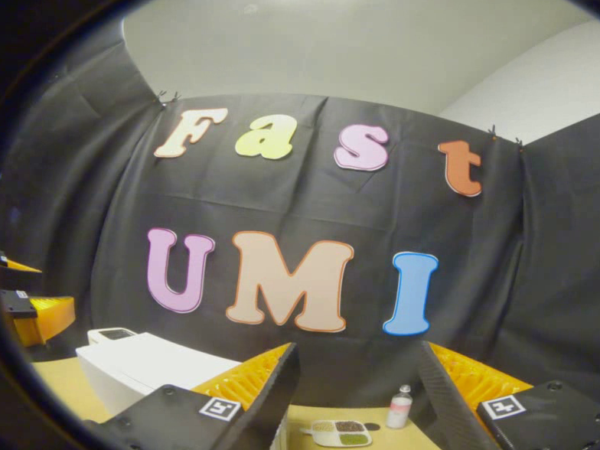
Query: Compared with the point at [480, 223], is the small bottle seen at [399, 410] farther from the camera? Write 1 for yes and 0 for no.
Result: 0
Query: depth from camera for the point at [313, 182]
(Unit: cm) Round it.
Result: It's roughly 78 centimetres from the lens.
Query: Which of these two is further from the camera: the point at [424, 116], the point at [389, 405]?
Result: The point at [424, 116] lies farther out.
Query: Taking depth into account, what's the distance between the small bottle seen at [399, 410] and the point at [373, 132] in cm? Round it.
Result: Close to 103 centimetres.
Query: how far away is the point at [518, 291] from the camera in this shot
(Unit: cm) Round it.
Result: Its depth is about 56 centimetres.
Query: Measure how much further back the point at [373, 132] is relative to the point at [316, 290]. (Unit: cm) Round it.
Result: About 12 centimetres.
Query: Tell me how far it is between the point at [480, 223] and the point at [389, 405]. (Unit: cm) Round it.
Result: I get 81 centimetres.
